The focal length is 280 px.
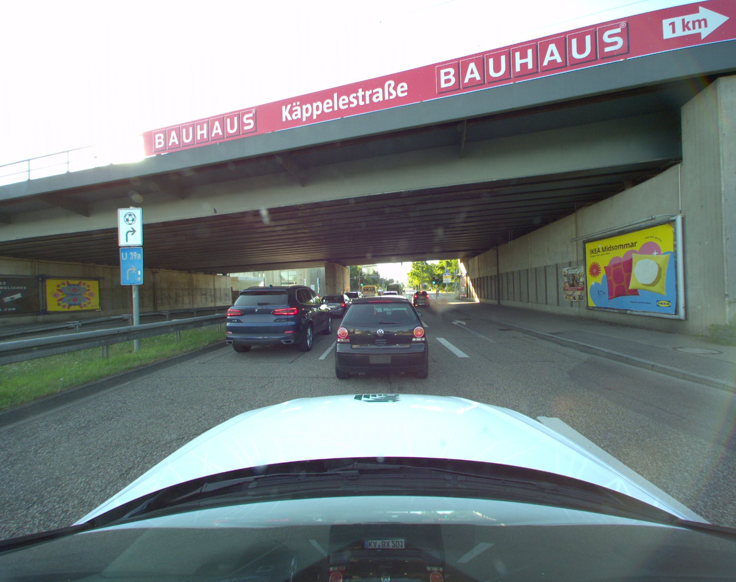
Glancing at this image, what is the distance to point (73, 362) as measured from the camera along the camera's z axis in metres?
5.72

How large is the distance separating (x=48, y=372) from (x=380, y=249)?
2074cm

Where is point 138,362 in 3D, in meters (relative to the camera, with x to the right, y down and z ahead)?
(-4.77, 1.46, 5.59)

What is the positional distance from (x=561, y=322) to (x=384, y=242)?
1287 centimetres

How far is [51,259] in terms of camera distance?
862 inches

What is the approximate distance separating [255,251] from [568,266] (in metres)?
20.9

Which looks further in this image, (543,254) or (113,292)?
(113,292)

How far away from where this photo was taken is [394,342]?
14.6 feet

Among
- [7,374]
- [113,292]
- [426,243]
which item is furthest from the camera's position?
[113,292]

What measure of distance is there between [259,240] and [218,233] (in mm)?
2585

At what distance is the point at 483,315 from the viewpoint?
48.6ft

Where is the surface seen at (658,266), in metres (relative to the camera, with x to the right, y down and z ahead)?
(8.21, -0.65, 7.93)

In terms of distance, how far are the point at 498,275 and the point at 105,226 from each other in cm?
2451

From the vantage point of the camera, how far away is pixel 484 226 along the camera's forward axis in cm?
1620

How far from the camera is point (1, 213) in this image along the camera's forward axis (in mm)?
15120

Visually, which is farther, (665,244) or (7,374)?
(665,244)

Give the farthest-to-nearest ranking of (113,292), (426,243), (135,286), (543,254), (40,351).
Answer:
(135,286)
(113,292)
(426,243)
(543,254)
(40,351)

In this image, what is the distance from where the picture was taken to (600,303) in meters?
10.3

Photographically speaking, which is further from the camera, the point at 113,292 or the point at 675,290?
the point at 113,292

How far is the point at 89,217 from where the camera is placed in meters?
14.1

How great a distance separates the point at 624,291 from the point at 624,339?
128 inches

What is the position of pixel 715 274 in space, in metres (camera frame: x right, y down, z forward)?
(8.19, -0.36, 6.60)

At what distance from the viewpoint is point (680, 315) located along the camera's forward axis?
24.0ft
